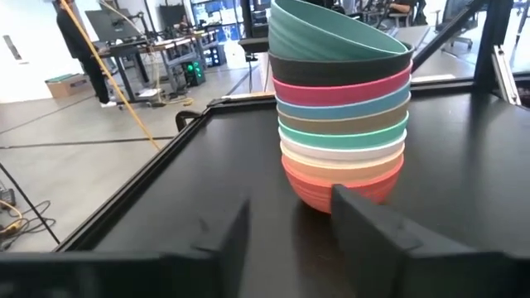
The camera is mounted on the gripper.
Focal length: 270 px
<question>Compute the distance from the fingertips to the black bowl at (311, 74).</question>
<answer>15.9 centimeters</answer>
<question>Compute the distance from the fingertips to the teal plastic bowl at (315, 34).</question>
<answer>16.5 centimeters</answer>
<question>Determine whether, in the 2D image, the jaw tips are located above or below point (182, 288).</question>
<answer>above</answer>
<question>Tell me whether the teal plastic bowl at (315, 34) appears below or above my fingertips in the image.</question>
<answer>above</answer>
